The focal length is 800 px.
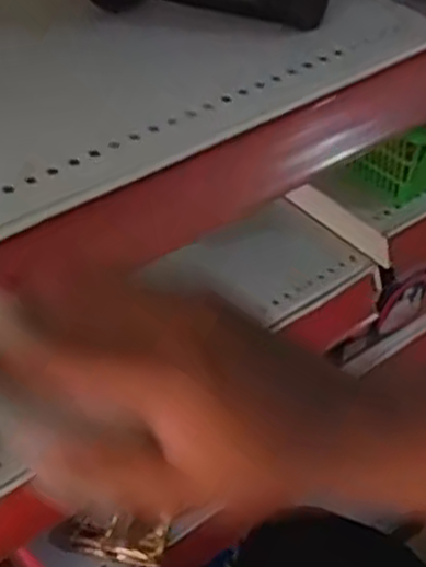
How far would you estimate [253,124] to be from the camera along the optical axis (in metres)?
0.465

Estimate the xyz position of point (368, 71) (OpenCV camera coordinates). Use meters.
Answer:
(0.093, -0.126, 0.499)

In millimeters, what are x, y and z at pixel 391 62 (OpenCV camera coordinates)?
(108, -133, 507)

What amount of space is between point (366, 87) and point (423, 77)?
0.045 meters

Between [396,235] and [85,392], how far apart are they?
450mm

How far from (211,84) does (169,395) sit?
0.232m

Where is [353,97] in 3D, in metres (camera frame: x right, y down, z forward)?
(0.083, -0.109, 0.494)

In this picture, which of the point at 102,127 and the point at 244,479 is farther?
the point at 102,127

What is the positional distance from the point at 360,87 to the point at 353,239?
0.207 meters

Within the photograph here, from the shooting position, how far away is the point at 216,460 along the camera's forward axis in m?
0.294

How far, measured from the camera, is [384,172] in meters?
0.662

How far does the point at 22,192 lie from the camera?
15.43 inches

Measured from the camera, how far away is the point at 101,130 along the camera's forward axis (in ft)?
1.396

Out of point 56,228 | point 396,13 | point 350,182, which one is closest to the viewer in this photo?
point 56,228

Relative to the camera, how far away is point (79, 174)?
0.407 metres

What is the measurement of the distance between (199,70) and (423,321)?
0.468 metres

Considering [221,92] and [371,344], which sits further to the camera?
[371,344]

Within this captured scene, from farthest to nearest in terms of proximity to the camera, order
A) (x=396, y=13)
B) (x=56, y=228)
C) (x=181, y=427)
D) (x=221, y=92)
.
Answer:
1. (x=396, y=13)
2. (x=221, y=92)
3. (x=56, y=228)
4. (x=181, y=427)

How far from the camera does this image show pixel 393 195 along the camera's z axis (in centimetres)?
67.6

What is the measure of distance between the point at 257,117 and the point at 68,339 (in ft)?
0.766

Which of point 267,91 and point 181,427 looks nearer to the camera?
point 181,427

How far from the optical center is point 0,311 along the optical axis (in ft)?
0.905

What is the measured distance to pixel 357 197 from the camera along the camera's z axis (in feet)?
2.202
